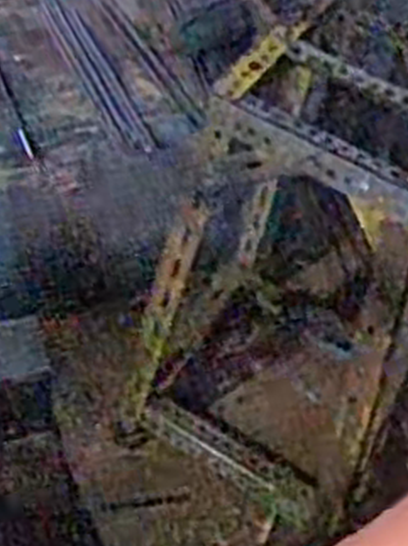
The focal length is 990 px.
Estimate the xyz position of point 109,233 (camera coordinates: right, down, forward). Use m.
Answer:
(-0.119, -0.050, 1.242)

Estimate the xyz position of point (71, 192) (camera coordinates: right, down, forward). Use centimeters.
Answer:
(-16.2, -9.9, 120.5)

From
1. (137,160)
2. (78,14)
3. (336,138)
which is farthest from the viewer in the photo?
(78,14)

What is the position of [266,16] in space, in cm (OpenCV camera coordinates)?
(9.1, -37.1, 141.7)

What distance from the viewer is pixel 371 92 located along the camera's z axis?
1056 mm

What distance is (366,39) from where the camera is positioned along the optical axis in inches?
43.52

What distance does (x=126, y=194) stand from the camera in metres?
1.221

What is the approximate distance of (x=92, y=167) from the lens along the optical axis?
120.0 centimetres

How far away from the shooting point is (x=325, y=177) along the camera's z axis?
102.7 cm

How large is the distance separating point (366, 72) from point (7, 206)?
1.498 feet

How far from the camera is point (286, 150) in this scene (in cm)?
102.1

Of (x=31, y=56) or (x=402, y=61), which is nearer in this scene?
(x=402, y=61)

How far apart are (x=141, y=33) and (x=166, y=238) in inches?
12.34

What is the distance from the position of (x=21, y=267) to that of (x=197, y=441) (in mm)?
313

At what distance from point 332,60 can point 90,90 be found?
341mm

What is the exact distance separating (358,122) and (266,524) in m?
0.520

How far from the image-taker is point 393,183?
0.976 m

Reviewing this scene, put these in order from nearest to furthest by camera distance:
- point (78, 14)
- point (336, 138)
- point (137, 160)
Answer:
point (336, 138)
point (137, 160)
point (78, 14)

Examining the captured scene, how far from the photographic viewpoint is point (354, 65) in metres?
1.077

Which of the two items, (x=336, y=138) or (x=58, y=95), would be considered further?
(x=58, y=95)

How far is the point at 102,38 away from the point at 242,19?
0.206m

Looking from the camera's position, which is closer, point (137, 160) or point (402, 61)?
point (402, 61)

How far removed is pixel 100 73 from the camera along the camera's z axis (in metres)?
1.280
